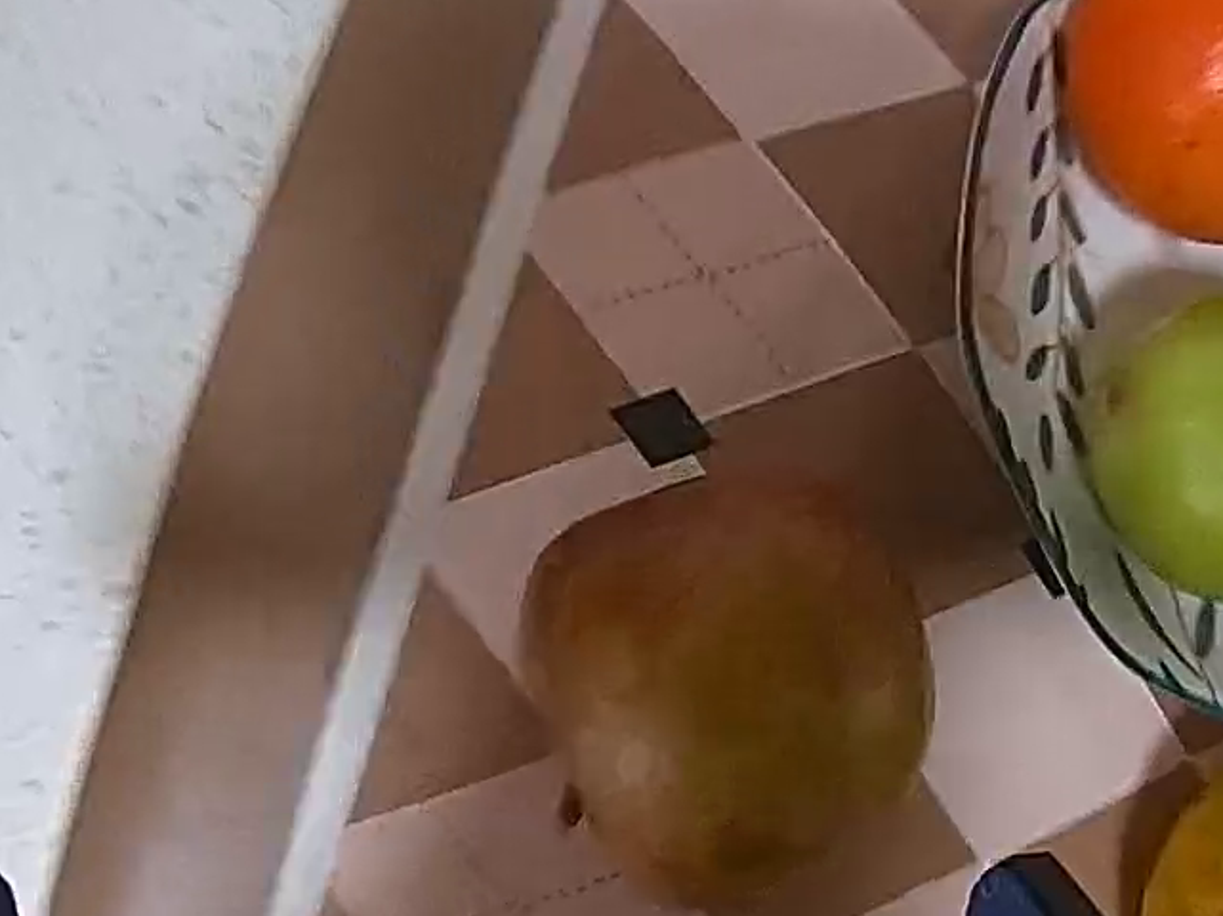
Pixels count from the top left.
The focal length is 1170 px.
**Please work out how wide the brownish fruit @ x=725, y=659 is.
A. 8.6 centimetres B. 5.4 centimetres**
B. 5.4 centimetres

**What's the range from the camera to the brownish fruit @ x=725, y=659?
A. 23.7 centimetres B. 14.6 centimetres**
B. 14.6 centimetres

